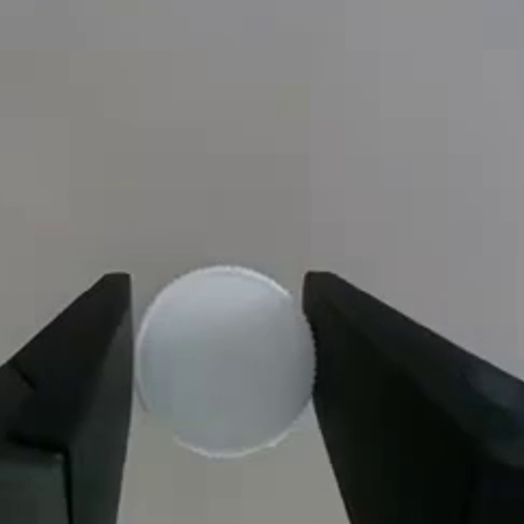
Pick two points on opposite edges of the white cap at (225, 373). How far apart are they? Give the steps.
Actual size ≈ 2.6 cm
Edge pixels: (225, 268), (225, 456)
Apparent size = 456 − 268 = 188 px
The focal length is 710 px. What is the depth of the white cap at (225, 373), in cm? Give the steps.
Depth = focal length × actual size / apparent size = 710 × 2.6 / 188 = 9.8 cm
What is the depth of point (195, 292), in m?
0.101
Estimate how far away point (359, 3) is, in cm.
18.3
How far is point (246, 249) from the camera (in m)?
0.174
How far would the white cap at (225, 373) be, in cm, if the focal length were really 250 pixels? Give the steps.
Depth = focal length × actual size / apparent size = 250 × 2.6 / 188 = 3.5 cm
